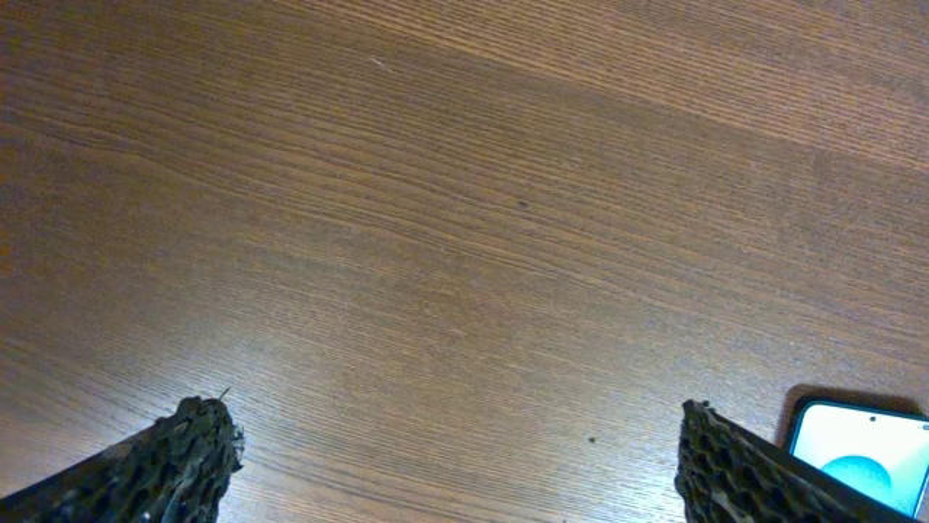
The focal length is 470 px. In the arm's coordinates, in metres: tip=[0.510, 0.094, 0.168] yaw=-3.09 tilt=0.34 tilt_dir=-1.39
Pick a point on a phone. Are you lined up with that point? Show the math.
Phone: pixel (862, 443)
Spot straight below the gripper: (477, 284)
Error right in the picture ≈ 0.222 m
Error up in the picture ≈ -0.087 m
Picture right, in the arm's axes = (cos(yaw), sin(yaw)) = (cos(-3.09), sin(-3.09)) = (-0.999, -0.052)
Picture up, in the arm's axes = (-sin(yaw), cos(yaw)) = (0.052, -0.999)
Move = error right · picture right + error up · picture up = 0.222 · (-0.999, -0.052) + (-0.087) · (0.052, -0.999) = (-0.226, 0.075) m
Target = tip + move = (0.510, 0.094) + (-0.226, 0.075) = (0.284, 0.169) m
Length of the move = √((-0.226)² + 0.075²) = 0.238 m
Lined up (within 0.02 m)? 0.238 ≥ 0.02, so no
